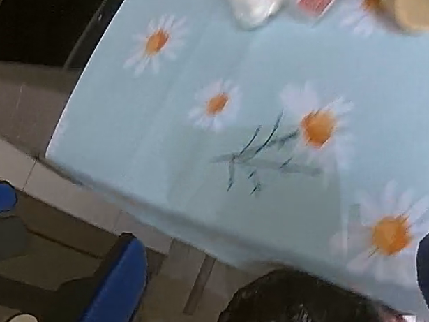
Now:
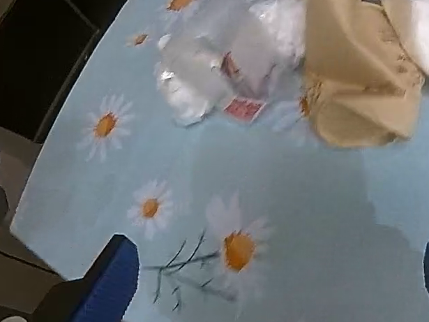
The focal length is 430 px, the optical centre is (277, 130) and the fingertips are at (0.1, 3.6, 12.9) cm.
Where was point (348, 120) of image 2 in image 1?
out of view
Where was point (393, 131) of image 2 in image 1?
out of view
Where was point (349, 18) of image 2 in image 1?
out of view
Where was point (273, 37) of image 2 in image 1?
out of view
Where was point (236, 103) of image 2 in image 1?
out of view
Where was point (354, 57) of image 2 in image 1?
out of view
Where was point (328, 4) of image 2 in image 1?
out of view
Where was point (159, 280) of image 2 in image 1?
[232, 169]
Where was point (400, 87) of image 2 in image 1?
out of view
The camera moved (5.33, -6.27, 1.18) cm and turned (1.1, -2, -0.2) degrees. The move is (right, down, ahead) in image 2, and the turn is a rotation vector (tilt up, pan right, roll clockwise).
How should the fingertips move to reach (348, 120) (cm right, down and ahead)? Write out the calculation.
Match in image 1: out of view, so can't triangulate
Estimated depth ≈ 19.8 cm
Right of the camera = (x − centre x) × depth / focal length = (348 − 277) × 19.8 / 430 = 3.3 cm
Down from the camera = (y − centre y) × depth / focal length = (120 − 130) × 19.8 / 430 = -0.5 cm
Offset = (right, down, depth) − fingertips = (3.3, -0.5, 19.8) − (0.1, 3.6, 12.9) = (3.2, -4.1, 6.9) cm
Between the fingers? no
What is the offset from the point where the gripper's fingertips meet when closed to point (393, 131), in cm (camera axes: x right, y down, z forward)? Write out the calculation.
Match in image 1: out of view, so can't triangulate
Estimated depth ≈ 18.7 cm
Right of the camera ≈ 5.2 cm
Down from the camera ≈ 0.0 cm
Offset = (right, down, depth) − fingertips = (5.2, 0.0, 18.7) − (0.1, 3.6, 12.9) = (5.1, -3.6, 5.8) cm
Between the fingers? no
